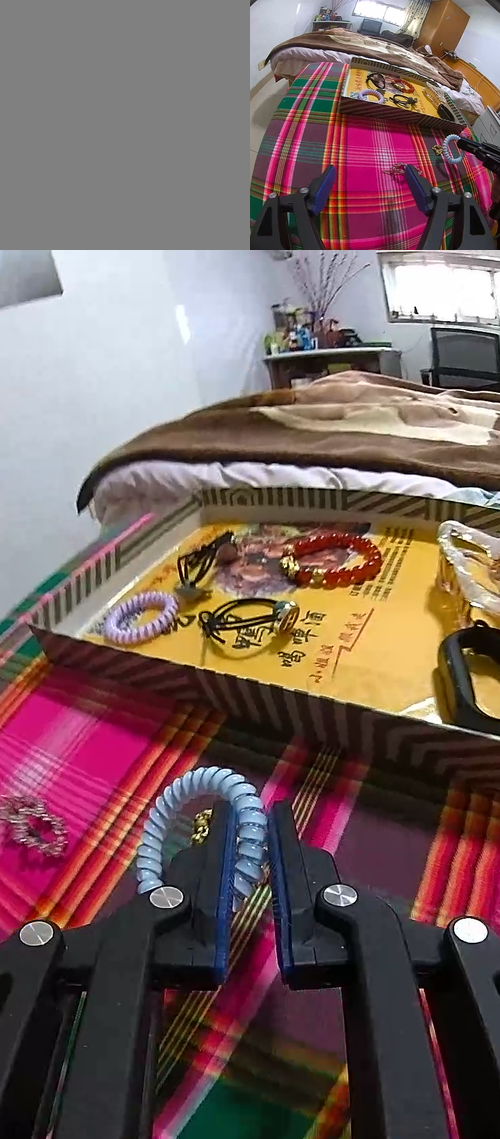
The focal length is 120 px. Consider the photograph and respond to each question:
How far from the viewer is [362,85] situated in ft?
0.90

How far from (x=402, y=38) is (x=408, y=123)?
8.365 feet

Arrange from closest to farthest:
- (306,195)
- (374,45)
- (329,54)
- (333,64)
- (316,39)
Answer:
1. (306,195)
2. (333,64)
3. (329,54)
4. (316,39)
5. (374,45)

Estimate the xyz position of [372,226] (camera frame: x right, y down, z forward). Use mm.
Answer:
(-2, 113, 96)

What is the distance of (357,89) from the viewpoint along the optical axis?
25.6 cm

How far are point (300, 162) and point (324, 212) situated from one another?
6.8 cm

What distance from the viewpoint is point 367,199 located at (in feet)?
0.39

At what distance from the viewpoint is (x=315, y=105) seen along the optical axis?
0.633 ft

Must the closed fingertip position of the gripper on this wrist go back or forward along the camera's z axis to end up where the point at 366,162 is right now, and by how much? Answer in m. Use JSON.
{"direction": "forward", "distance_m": 0.024}

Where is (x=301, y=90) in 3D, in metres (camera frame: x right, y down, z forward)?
(-0.156, -0.078, 0.211)

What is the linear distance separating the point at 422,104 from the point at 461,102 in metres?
0.77

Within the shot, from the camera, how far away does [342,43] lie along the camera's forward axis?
0.69 meters

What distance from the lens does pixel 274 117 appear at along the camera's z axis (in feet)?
0.48

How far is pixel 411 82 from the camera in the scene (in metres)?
0.39

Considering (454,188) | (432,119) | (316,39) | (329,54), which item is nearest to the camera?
(454,188)

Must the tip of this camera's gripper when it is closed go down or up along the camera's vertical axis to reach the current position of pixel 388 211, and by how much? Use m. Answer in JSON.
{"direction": "down", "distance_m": 0.057}

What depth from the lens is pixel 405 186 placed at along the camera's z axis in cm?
14.2

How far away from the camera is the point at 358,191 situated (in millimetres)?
122

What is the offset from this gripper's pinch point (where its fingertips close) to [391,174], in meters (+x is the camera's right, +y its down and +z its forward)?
(0.028, 0.021, 0.023)

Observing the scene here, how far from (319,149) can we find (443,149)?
19.6cm

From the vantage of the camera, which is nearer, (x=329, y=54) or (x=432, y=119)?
(x=432, y=119)

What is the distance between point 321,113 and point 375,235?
0.19 metres

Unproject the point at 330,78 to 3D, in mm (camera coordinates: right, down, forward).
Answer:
(-111, -118, 266)

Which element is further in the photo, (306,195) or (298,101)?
(298,101)

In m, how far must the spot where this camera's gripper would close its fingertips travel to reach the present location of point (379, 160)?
0.03

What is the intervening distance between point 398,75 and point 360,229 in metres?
0.42

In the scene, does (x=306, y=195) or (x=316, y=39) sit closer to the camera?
(x=306, y=195)
